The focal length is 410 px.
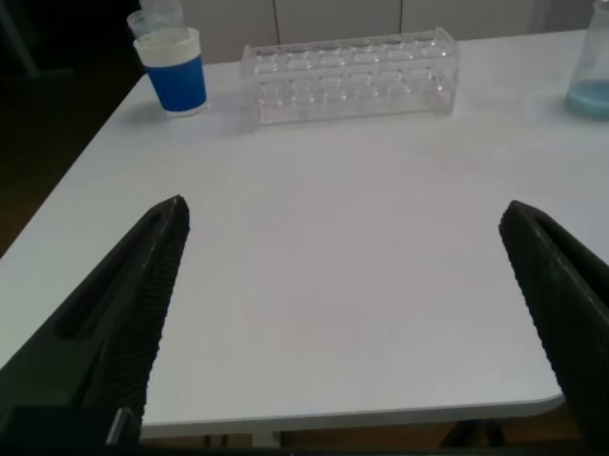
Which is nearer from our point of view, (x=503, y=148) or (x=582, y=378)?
(x=582, y=378)

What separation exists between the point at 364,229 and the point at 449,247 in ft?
0.221

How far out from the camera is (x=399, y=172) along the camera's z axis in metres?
0.394

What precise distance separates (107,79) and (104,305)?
3218mm

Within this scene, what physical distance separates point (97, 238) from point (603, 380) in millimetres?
369

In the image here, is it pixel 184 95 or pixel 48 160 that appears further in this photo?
pixel 48 160

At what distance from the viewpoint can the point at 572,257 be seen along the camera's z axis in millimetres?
94

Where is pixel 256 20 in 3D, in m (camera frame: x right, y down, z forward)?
(-0.147, -0.644, 1.266)

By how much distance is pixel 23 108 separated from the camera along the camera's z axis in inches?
101.94

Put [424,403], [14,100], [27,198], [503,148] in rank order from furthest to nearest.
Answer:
[14,100] → [27,198] → [503,148] → [424,403]

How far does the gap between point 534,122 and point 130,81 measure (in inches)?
113.02

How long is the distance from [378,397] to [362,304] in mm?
66

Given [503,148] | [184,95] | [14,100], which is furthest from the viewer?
[14,100]

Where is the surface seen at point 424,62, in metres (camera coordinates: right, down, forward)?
(0.131, -0.181, 0.445)

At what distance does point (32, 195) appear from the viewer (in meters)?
1.845

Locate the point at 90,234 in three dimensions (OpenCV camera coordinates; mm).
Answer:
(-190, 6, 363)

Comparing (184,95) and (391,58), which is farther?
(184,95)

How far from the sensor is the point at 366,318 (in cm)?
27.1

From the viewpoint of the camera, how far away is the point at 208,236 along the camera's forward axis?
0.348 metres

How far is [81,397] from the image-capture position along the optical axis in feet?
0.218

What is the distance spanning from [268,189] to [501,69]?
1.277 ft

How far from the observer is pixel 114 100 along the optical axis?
2.558m

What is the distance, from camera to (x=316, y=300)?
286mm
